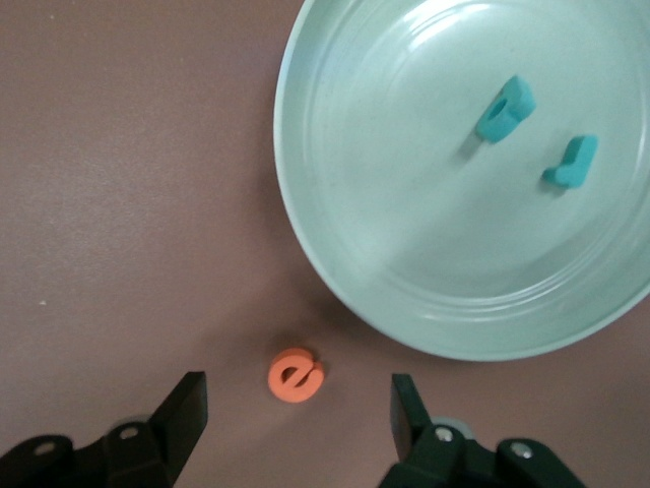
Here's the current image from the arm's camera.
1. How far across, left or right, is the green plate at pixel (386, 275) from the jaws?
3.9 cm right.
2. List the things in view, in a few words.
Plate, three foam-like letters, gripper fingers, brown surface
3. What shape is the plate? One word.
Round
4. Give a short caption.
Gripper reaching toward an orange letter
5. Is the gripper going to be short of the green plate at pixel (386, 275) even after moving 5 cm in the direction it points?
No.
